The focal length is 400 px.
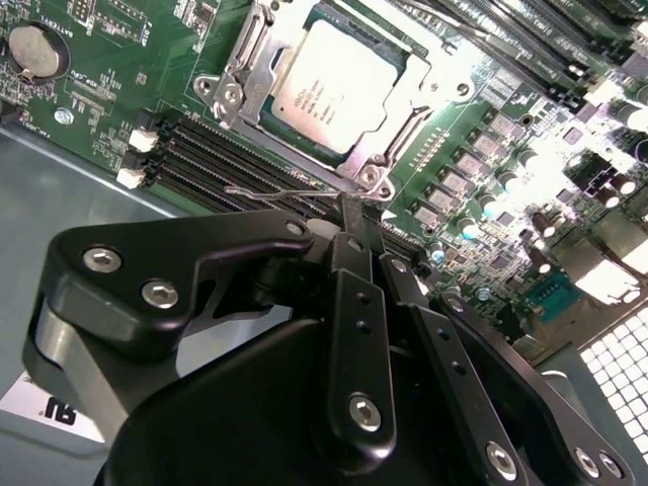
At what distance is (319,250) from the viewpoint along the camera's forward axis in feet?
0.386

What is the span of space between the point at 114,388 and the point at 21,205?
170 mm

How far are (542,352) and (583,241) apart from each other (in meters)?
0.062

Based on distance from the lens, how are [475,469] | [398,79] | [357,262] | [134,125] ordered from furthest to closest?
[134,125] > [398,79] > [357,262] > [475,469]

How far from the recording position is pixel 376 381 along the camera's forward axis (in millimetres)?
71

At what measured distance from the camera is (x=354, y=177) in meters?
0.184

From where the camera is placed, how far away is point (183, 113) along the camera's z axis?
0.587ft

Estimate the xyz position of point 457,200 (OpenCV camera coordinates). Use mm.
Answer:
(65, -19, 192)

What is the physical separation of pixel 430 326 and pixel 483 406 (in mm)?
23

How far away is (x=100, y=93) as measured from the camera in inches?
6.96

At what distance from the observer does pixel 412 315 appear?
9.9 centimetres

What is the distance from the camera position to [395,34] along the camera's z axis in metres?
0.155

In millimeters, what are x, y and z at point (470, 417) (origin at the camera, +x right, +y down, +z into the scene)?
(27, 32, 72)

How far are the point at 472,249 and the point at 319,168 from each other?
90 mm

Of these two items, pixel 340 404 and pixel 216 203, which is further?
pixel 216 203

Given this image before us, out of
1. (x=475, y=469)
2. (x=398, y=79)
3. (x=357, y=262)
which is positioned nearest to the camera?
(x=475, y=469)

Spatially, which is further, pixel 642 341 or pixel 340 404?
pixel 642 341

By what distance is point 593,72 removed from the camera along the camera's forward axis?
0.148m

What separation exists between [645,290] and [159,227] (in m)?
0.202

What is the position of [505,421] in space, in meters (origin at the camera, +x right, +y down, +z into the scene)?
(0.044, 0.043, 0.095)

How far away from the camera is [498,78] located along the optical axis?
163 mm

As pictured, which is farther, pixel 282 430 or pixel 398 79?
pixel 398 79
